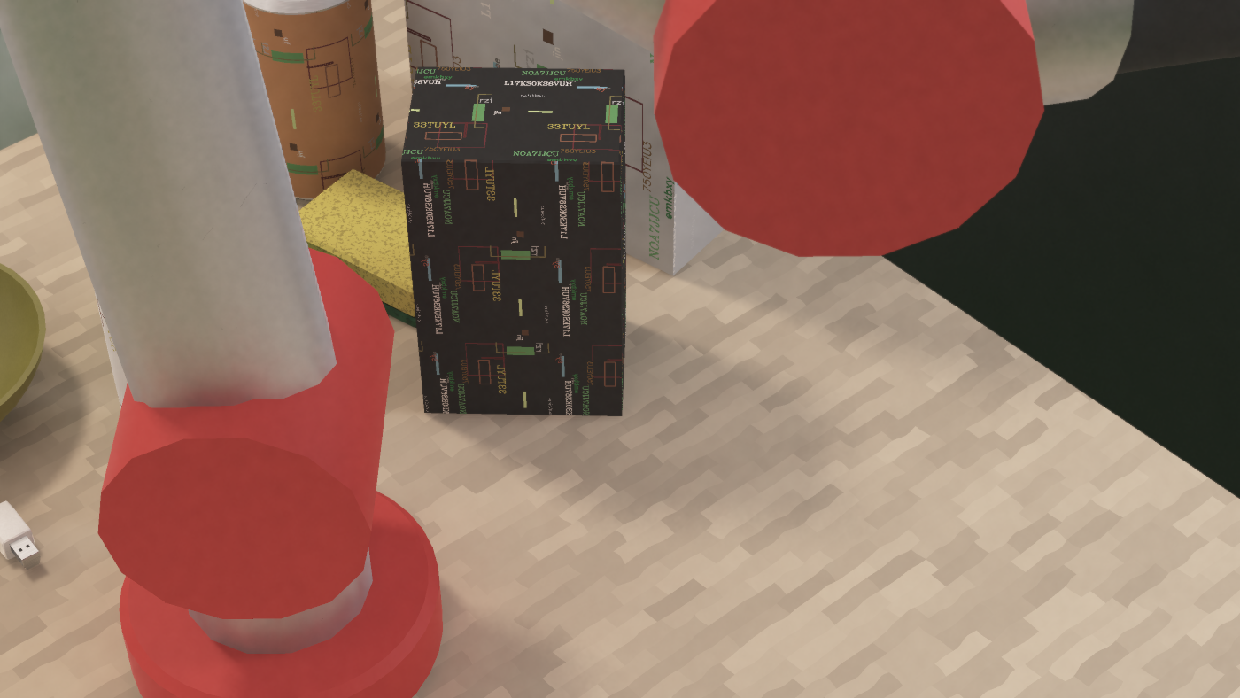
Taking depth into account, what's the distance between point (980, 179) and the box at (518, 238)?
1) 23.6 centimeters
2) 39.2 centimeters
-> 2
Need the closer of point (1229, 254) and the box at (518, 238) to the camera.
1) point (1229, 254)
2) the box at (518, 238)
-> 2
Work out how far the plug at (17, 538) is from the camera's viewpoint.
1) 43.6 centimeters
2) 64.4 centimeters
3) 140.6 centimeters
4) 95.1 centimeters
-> 4
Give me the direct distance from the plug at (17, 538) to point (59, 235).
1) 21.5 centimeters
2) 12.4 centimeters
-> 1
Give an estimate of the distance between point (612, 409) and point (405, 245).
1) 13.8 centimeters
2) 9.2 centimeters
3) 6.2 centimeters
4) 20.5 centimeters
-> 1
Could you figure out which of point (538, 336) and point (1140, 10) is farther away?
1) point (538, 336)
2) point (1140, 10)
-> 1
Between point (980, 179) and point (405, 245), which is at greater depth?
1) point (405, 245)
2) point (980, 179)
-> 1
